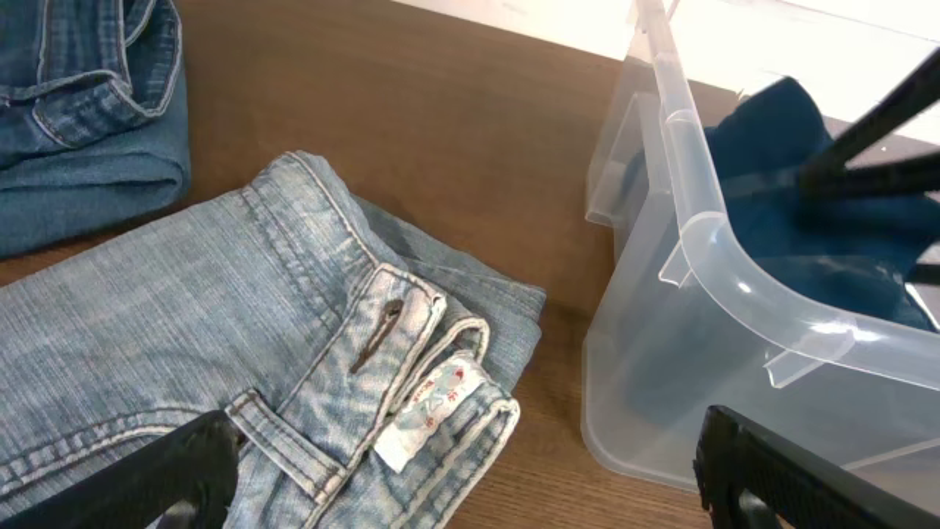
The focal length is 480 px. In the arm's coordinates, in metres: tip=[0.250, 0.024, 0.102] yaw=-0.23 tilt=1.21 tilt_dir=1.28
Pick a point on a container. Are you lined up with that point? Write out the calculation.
Container: pixel (707, 337)
Where the gripper would land if lowered straight down: below the picture
Error right in the picture ~ 0.077 m
Error up in the picture ~ 0.045 m
Picture right, in the arm's axes = (cos(yaw), sin(yaw)) = (cos(-0.23), sin(-0.23)) = (0.974, -0.228)
Picture up, in the arm's axes = (-sin(yaw), cos(yaw)) = (0.228, 0.974)
Move = error right * picture right + error up * picture up = 0.077 * (0.974, -0.228) + 0.045 * (0.228, 0.974) = (0.085, 0.026) m
Goal = tip + move = (0.250, 0.024) + (0.085, 0.026) = (0.335, 0.050) m
Length of the move = sqrt(0.085**2 + 0.026**2) = 0.089 m
Lined up (within 0.02 m)? 0.089 >= 0.02, so no
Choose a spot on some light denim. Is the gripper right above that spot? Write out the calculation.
Light denim: pixel (210, 315)
Where the gripper would land if lowered straight down: below the picture
Error right in the picture ~ -0.093 m
Error up in the picture ~ 0.075 m
Picture right, in the arm's axes = (cos(yaw), sin(yaw)) = (cos(-0.23), sin(-0.23)) = (0.974, -0.228)
Picture up, in the arm's axes = (-sin(yaw), cos(yaw)) = (0.228, 0.974)
Move = error right * picture right + error up * picture up = -0.093 * (0.974, -0.228) + 0.075 * (0.228, 0.974) = (-0.073, 0.094) m
Goal = tip + move = (0.250, 0.024) + (-0.073, 0.094) = (0.177, 0.118) m
Length of the move = sqrt((-0.073)**2 + 0.094**2) = 0.119 m
Lined up (within 0.02 m)? 0.119 >= 0.02, so no
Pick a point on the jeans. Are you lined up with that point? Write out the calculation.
Jeans: pixel (93, 83)
Where the gripper would land if lowered straight down: below the picture
Error right in the picture ~ -0.180 m
Error up in the picture ~ 0.181 m
Picture right, in the arm's axes = (cos(yaw), sin(yaw)) = (cos(-0.23), sin(-0.23)) = (0.974, -0.228)
Picture up, in the arm's axes = (-sin(yaw), cos(yaw)) = (0.228, 0.974)
Move = error right * picture right + error up * picture up = -0.180 * (0.974, -0.228) + 0.181 * (0.228, 0.974) = (-0.134, 0.217) m
Goal = tip + move = (0.250, 0.024) + (-0.134, 0.217) = (0.116, 0.241) m
Length of the move = sqrt((-0.134)**2 + 0.217**2) = 0.255 m
Lined up (within 0.02 m)? 0.255 >= 0.02, so no
